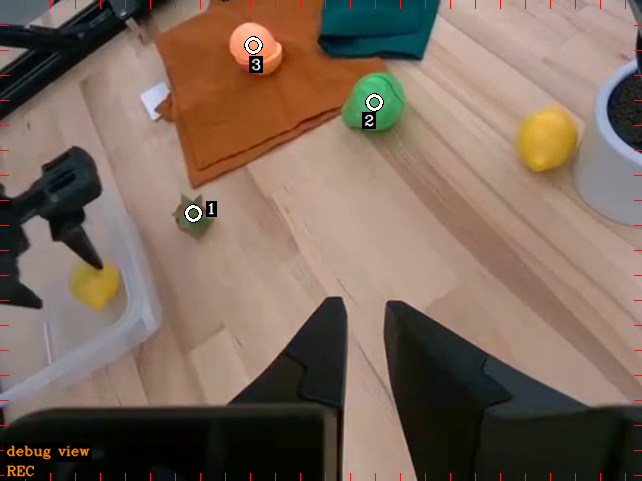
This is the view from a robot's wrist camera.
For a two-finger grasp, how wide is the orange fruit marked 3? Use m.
To grasp the orange fruit marked 3, the gripper must open about 0.059 meters.
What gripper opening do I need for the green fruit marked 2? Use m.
Width-wise, the green fruit marked 2 comes in at 0.053 meters.
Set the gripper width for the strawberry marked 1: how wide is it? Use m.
The strawberry marked 1 measures 0.036 meters across.
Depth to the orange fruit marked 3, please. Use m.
From the lens, the orange fruit marked 3 is about 0.461 meters away.
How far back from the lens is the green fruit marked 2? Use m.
The range from the camera to the green fruit marked 2 is 0.382 meters.
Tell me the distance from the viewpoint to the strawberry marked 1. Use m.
From the lens, the strawberry marked 1 is about 0.412 meters away.
